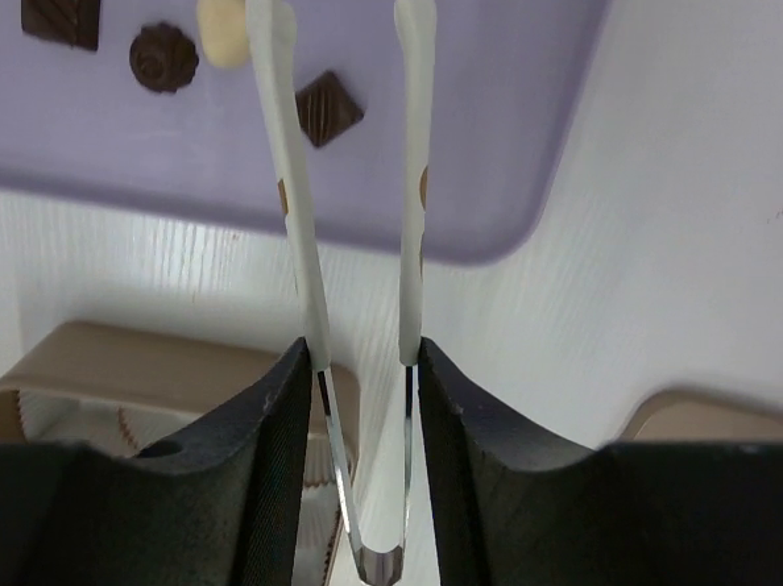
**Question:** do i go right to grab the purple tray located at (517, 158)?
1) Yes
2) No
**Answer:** 1) Yes

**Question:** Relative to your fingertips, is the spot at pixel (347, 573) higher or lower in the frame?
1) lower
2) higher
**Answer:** 1) lower

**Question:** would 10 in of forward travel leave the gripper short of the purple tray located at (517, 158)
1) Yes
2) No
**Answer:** 2) No

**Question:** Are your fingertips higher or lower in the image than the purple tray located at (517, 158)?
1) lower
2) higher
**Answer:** 1) lower

